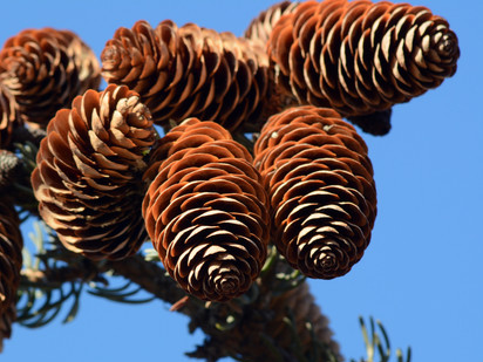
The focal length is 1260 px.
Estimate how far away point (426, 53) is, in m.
0.328
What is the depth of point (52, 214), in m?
0.328
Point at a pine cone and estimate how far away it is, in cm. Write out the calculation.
Pixel: (205, 212)
Edges: (189, 121), (224, 299)
Apparent size = √((224 - 189)² + (299 - 121)²) = 181 px
Actual size ≈ 4.3 cm
Depth = focal length × actual size / apparent size = 1260 × 4.3 / 181 = 29.9 cm
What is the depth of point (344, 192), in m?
0.303
